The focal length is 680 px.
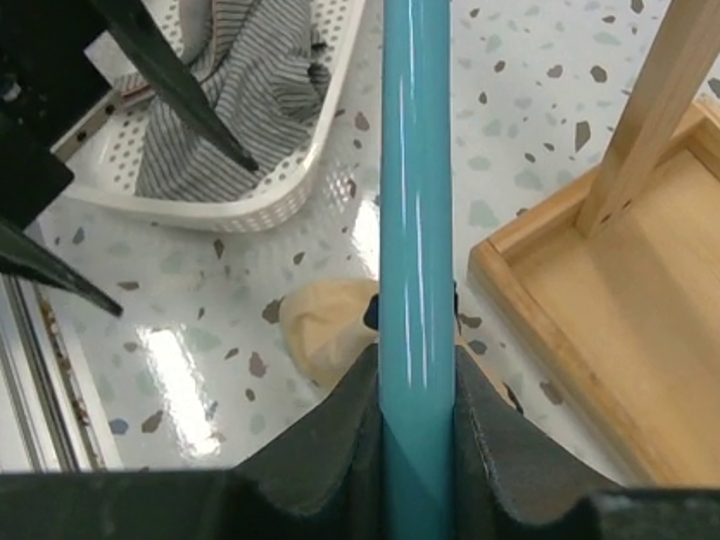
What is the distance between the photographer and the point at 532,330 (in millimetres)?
466

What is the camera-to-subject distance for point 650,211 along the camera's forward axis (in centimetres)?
53.4

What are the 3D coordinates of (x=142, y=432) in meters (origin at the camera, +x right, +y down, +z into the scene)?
(-0.160, 0.120, 0.515)

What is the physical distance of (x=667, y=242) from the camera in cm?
52.3

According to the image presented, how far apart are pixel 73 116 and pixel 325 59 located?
1.027ft

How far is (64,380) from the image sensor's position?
534mm

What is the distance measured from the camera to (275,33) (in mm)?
578

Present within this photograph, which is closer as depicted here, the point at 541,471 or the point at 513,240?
the point at 541,471

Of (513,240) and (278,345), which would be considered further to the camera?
(278,345)

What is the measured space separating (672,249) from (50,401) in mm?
493

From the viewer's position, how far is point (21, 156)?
330 mm

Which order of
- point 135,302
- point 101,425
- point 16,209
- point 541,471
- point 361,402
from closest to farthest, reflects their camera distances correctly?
point 541,471 < point 361,402 < point 16,209 < point 101,425 < point 135,302

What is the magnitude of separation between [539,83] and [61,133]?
1.338ft

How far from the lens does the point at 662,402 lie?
0.478m

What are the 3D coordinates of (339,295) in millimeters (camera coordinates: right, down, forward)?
(-14, 19, 499)

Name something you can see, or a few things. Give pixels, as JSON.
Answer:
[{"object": "hanger", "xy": [415, 113]}]

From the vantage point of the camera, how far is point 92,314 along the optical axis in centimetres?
55.5

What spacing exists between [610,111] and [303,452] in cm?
56.6
